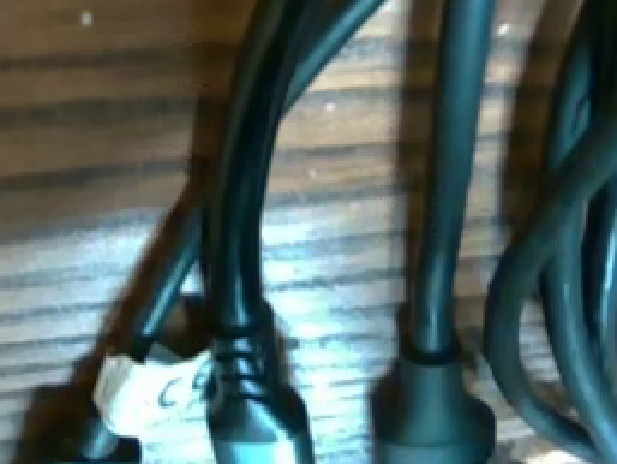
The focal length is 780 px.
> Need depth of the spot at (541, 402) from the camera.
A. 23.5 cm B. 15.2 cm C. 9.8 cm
C
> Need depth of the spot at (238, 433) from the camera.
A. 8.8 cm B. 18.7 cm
A
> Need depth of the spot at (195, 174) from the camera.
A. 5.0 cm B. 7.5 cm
B
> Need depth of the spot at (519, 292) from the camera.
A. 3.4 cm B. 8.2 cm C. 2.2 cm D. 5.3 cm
B
